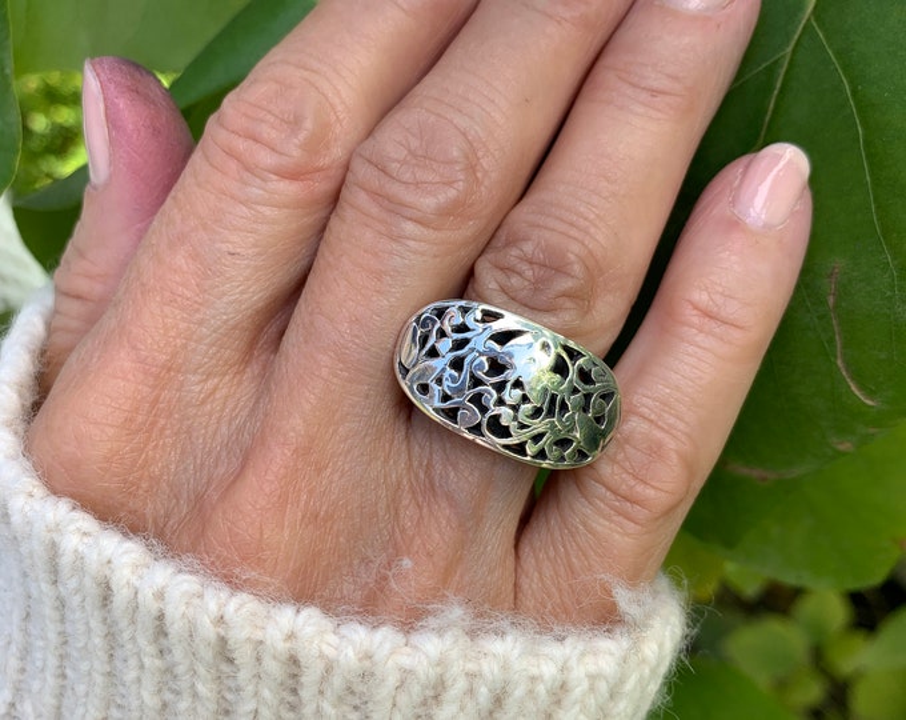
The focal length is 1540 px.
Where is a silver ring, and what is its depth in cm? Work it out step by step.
Pixel: (506, 383)
Edge pixels: (400, 335), (613, 431)
Apparent size = √((613 − 400)² + (431 − 335)²) = 234 px
Actual size ≈ 2.3 cm
Distance = focal length × actual size ÷ apparent size = 1540 × 2.3 ÷ 234 = 15.1 cm
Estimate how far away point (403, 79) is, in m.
0.166
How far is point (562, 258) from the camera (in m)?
0.157
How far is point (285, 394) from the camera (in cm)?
16.5
